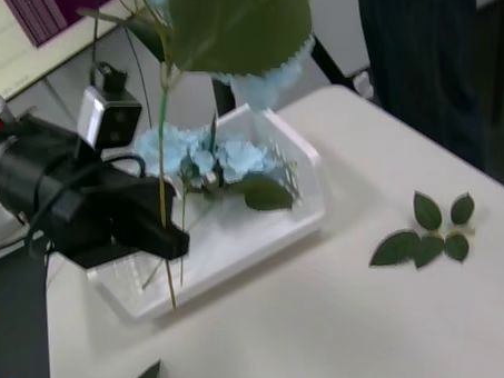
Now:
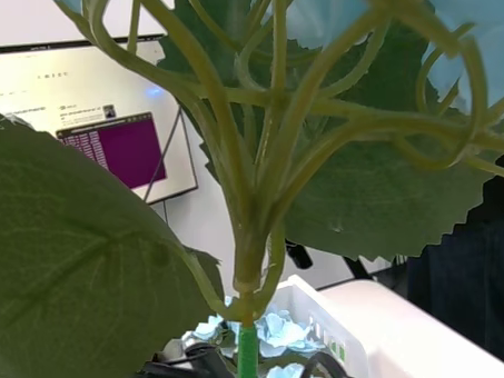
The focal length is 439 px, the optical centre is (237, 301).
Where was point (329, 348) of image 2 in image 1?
[287, 164]
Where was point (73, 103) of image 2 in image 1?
out of view
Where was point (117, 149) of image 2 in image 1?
out of view
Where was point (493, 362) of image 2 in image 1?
[438, 153]
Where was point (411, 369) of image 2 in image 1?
[365, 171]
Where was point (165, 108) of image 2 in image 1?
out of view
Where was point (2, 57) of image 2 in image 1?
out of view
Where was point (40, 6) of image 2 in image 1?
out of view
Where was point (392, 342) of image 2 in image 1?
[350, 148]
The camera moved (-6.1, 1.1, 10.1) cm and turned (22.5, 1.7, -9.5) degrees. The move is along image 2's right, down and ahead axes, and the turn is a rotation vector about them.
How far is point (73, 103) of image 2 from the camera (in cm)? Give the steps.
In image 1: out of view, so can't triangulate
Depth ≈ 153.1 cm
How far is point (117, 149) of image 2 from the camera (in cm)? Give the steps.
In image 1: out of view, so can't triangulate
Depth ≈ 167.3 cm
